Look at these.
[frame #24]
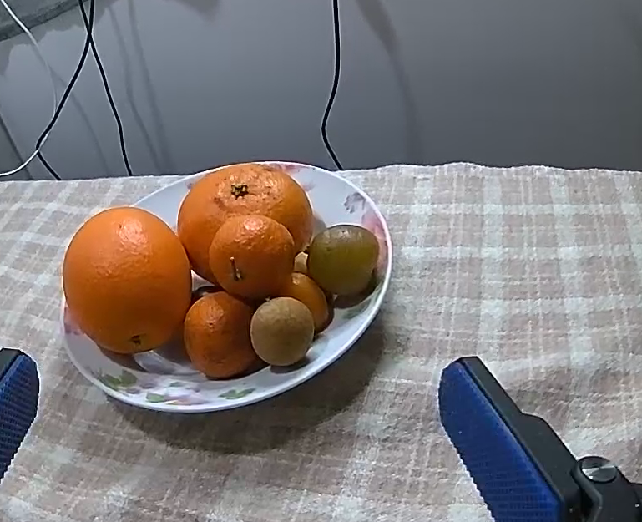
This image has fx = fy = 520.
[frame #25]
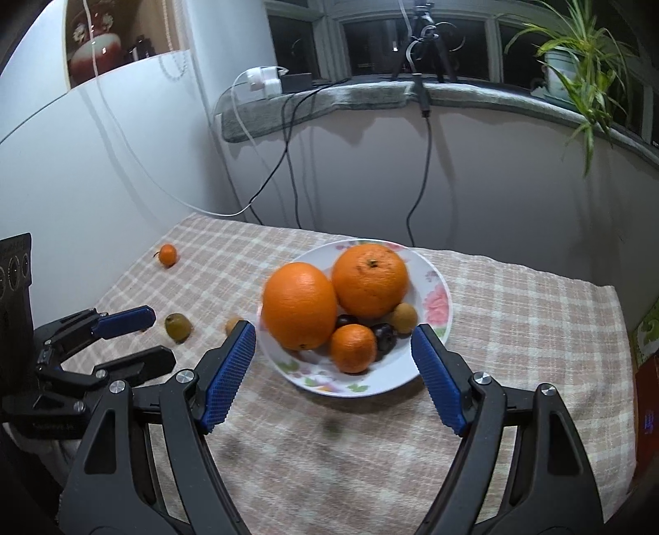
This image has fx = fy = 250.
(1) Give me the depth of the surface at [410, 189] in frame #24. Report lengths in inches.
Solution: 13.3 in.
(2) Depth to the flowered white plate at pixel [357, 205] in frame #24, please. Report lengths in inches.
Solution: 11.2 in.
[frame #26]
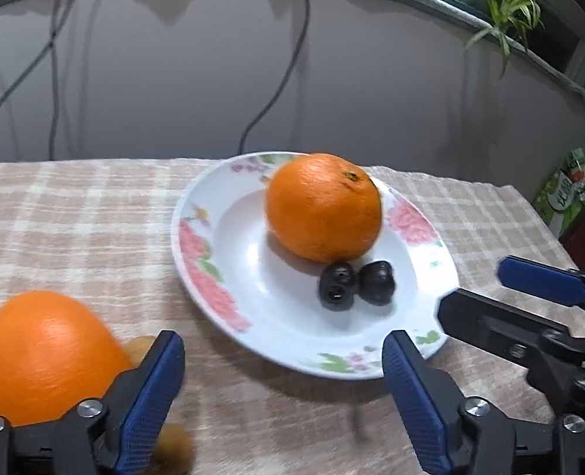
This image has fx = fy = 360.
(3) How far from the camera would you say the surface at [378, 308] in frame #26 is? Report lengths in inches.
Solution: 8.6 in.
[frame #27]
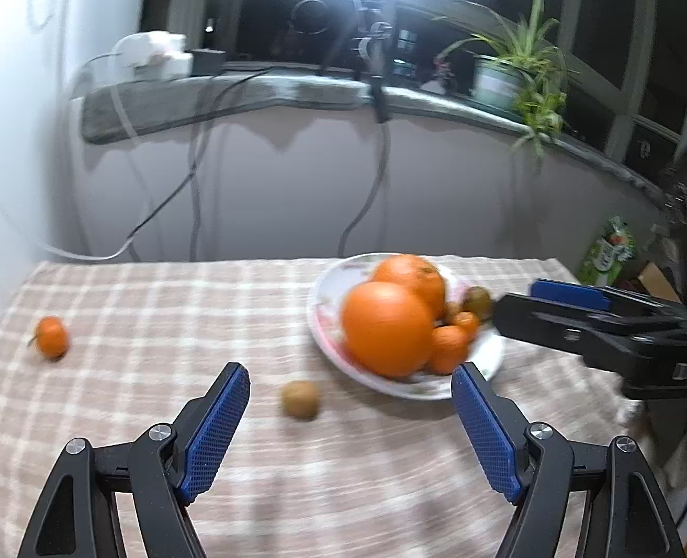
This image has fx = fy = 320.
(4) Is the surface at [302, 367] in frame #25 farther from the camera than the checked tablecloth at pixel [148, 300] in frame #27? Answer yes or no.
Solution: No.
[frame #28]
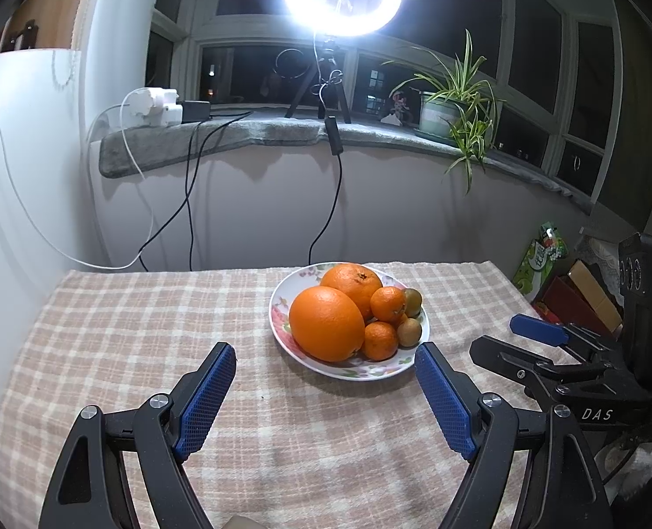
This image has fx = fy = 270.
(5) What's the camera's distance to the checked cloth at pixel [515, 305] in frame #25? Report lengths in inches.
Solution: 8.6 in.
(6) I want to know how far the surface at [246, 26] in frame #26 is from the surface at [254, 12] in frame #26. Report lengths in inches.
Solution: 0.8 in.
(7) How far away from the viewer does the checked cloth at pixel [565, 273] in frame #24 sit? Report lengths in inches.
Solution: 10.4 in.
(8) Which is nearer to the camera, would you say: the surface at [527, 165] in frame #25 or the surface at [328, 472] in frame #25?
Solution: The surface at [328, 472] in frame #25.
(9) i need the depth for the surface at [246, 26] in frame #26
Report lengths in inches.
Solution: 14.0 in.
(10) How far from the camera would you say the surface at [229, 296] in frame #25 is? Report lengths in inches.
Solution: 11.8 in.
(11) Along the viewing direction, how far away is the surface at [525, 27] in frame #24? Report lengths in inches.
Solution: 15.8 in.
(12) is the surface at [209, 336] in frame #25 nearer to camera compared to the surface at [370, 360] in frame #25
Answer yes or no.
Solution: No.
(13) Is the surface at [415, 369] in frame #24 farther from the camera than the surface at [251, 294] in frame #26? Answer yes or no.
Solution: Yes.
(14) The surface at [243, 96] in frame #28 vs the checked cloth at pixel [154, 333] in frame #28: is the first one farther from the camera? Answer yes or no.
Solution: Yes.
